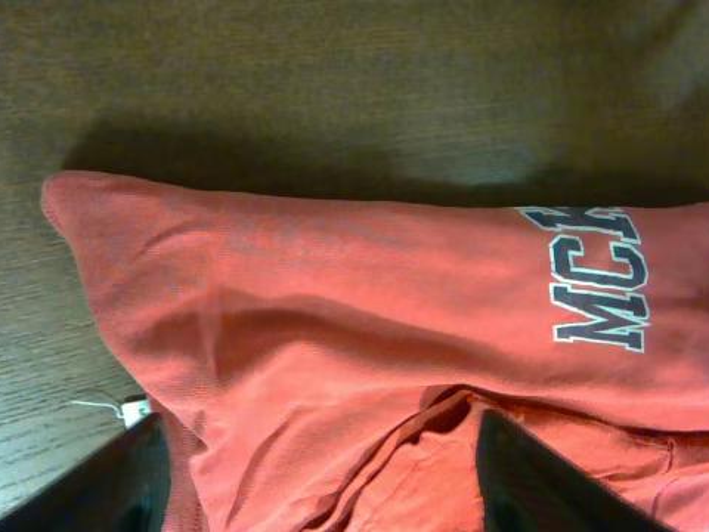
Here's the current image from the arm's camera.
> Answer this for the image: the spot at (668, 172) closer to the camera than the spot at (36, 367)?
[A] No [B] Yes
[A] No
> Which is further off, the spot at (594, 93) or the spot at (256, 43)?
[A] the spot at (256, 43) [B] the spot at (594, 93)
[B] the spot at (594, 93)
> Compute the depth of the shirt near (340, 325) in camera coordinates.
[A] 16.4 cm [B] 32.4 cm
[A] 16.4 cm
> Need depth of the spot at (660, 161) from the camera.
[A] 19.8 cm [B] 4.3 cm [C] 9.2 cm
[A] 19.8 cm
